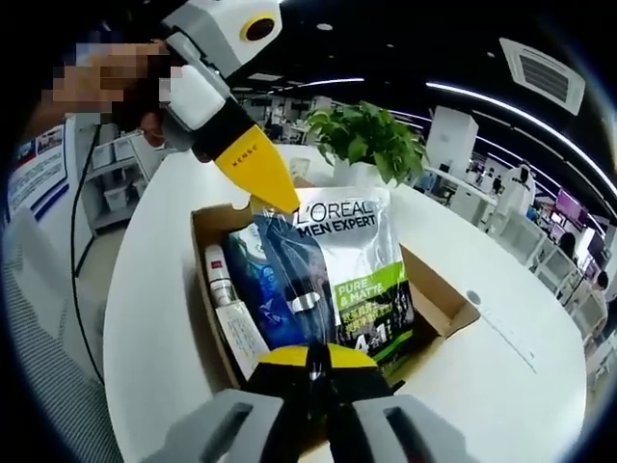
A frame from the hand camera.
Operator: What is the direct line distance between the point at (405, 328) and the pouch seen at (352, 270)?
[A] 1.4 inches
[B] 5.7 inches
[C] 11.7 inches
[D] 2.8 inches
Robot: D
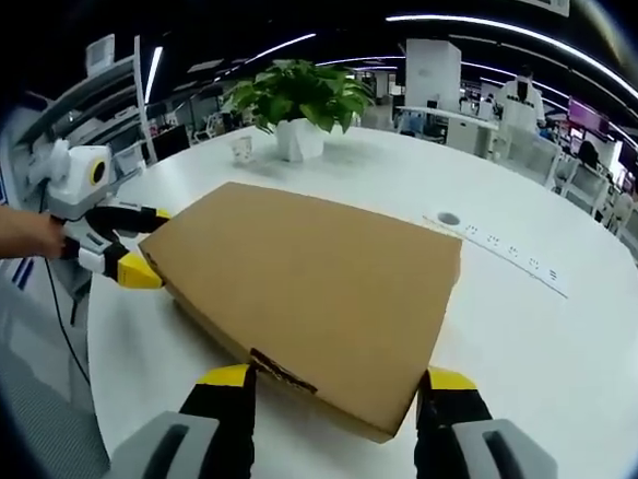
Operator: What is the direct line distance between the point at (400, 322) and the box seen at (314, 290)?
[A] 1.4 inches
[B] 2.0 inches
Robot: B
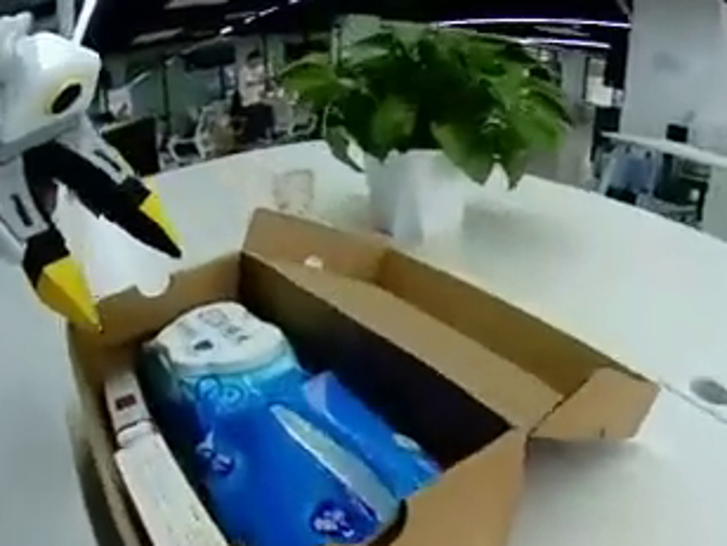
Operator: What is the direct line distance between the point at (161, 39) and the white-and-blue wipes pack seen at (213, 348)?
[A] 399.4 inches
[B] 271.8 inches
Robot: B
